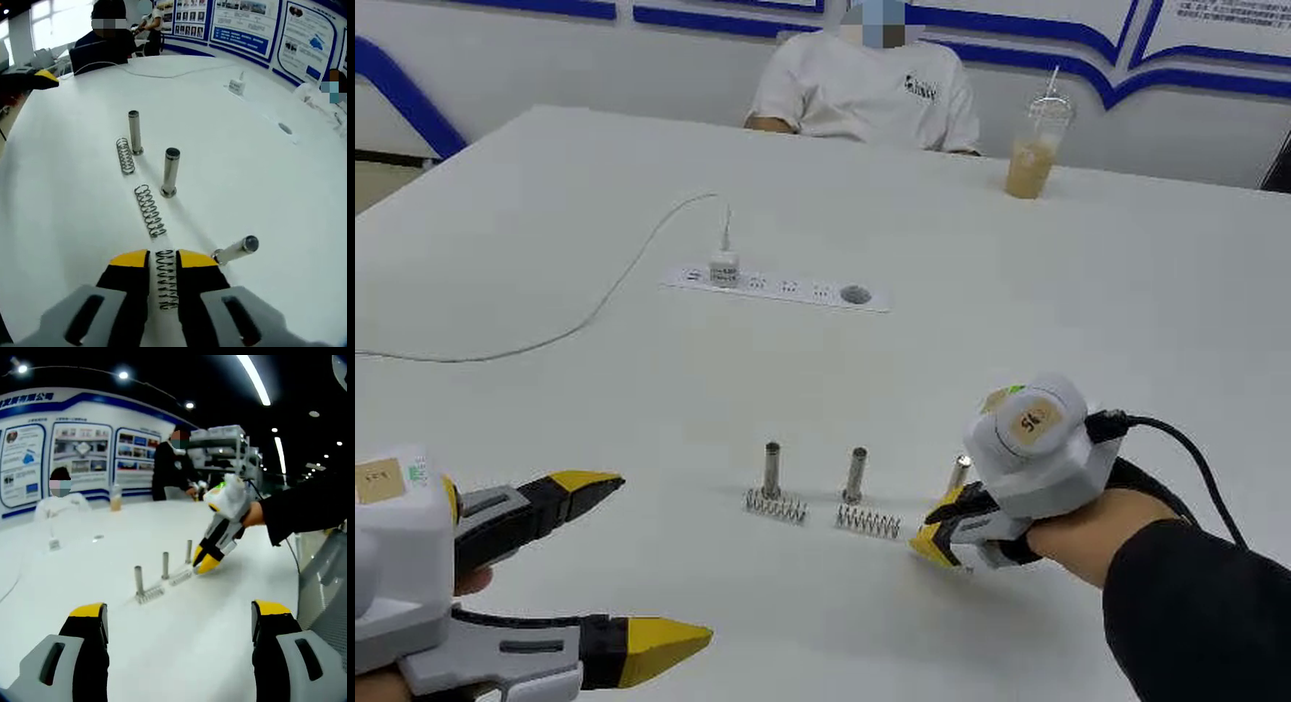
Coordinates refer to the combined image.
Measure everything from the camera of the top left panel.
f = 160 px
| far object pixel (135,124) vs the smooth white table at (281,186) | smooth white table at (281,186) |
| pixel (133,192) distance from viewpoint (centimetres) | 16 |
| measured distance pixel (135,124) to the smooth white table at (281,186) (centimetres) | 21 |
